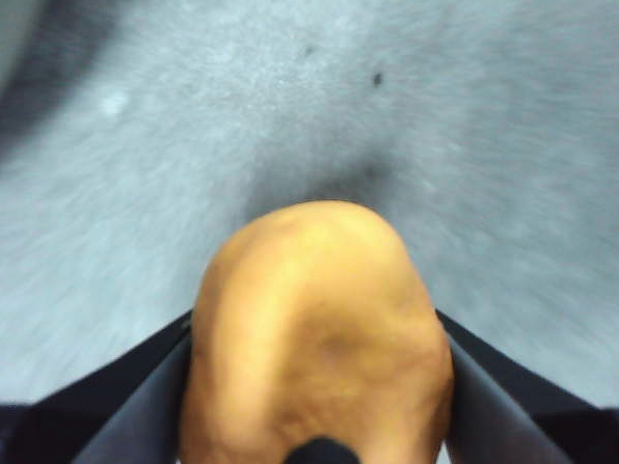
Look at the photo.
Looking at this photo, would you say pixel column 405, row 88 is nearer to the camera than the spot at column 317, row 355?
No.
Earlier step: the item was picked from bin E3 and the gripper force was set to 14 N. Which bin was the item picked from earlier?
The item was picked from bin E3.
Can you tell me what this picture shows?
A blurry close-up shows a rounded orange object between dark gripper parts, above a mottled grey surface with a few small specks.
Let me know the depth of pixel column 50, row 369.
The scene depth at pixel column 50, row 369 is 16.3 centimeters.
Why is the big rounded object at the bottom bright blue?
It isn't blue; the big rounded object is orange.
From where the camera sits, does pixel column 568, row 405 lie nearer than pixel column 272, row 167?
Yes.
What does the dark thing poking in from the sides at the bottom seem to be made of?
Possibly plastic or metal
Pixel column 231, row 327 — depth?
Pixel column 231, row 327 lies at roughly 8.6 centimeters from the camera.
